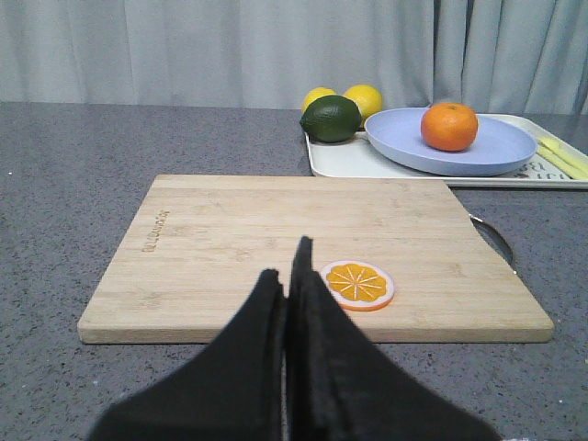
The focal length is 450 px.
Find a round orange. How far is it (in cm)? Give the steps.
Position in the image: (450, 123)
Edges: (449, 103), (449, 151)
Span in the image = 151 - 103 = 48 px
Physical span ~ 6.6 cm
Distance from the camera = focal length * physical span / span in the image = 450 * 6.6 / 48 = 61.9 cm
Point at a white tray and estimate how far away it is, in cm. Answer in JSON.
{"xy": [354, 158], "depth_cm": 61.9}
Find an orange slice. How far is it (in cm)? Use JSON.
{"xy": [360, 287], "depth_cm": 34.1}
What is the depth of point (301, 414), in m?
0.083
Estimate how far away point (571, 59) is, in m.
0.807
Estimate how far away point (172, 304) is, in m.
0.324
